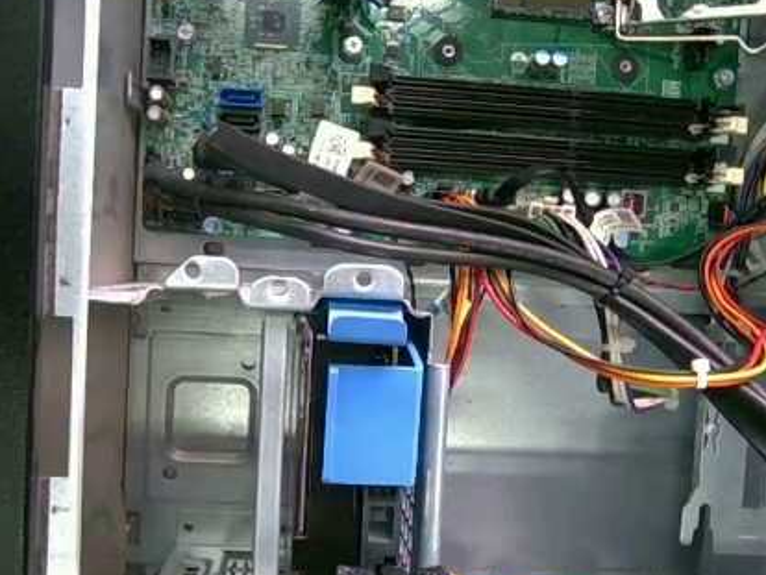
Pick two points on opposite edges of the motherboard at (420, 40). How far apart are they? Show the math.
True span ≈ 24.3 cm
Edges: (148, 22), (736, 61)
Span in pixels = √((736 - 148)² + (61 - 22)²) = 589 px
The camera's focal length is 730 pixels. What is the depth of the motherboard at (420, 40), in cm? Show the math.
Distance from the camera = focal length · true span / span in pixels = 730 · 24.3 / 589 = 30.1 cm
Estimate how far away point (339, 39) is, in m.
0.293
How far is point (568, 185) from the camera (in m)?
0.289
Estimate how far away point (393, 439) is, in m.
0.159
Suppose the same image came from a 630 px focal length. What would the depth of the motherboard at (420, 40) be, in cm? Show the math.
Distance from the camera = focal length · true span / span in pixels = 630 · 24.3 / 589 = 26.0 cm
